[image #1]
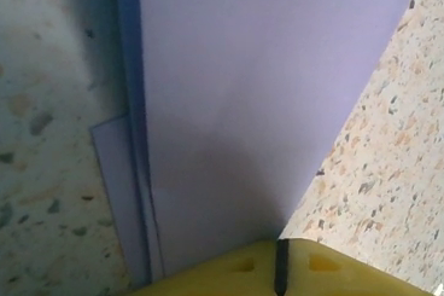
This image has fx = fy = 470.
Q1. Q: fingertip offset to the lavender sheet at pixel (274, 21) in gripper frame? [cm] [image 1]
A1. It needs 0.1 cm to the left, 5.3 cm up and 0.8 cm back.

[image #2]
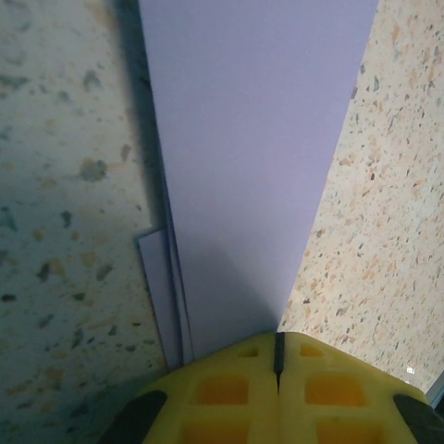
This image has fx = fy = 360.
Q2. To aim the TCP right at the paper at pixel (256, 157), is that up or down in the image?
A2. Up, in the image.

